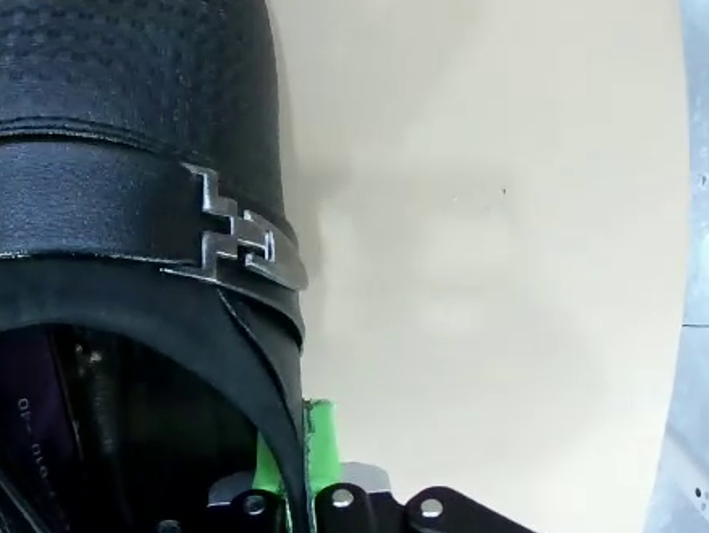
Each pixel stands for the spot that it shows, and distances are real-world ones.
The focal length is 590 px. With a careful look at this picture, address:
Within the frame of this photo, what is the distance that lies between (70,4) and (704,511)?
2.040 feet

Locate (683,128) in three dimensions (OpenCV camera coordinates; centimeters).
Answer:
(12.4, -5.0, 19.2)

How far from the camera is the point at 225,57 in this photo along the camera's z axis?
0.110 meters

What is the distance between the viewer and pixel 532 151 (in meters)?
0.188

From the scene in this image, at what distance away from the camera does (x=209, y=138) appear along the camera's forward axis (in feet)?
0.344

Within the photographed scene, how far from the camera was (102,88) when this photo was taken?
0.093 meters

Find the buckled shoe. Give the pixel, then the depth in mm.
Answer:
[92, 50], 93 mm

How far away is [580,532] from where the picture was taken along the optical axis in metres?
0.253

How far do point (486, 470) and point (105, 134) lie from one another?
200 millimetres

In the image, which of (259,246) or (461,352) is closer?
(259,246)

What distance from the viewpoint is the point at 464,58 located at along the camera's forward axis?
0.176 meters

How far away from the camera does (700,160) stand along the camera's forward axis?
3.783ft

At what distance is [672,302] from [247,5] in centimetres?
19.6

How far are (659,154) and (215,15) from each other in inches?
6.49

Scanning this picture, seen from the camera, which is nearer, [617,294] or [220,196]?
[220,196]

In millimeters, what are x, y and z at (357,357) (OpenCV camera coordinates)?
(1, 32, 205)

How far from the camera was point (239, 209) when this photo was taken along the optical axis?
0.350ft

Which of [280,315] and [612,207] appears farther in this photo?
[612,207]
